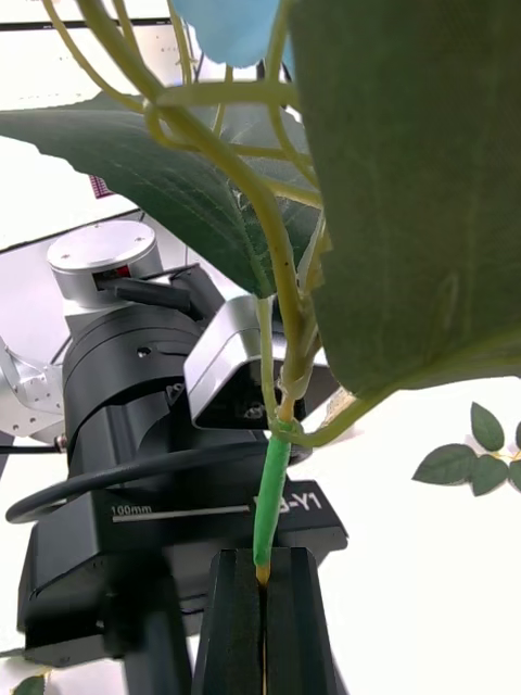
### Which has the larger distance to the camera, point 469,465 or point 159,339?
point 469,465

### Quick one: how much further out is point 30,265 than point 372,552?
42.5 inches

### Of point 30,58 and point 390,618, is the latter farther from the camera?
no

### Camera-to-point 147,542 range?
4.9 inches

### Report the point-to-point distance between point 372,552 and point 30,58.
64.9 inches

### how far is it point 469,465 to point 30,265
59.4 inches

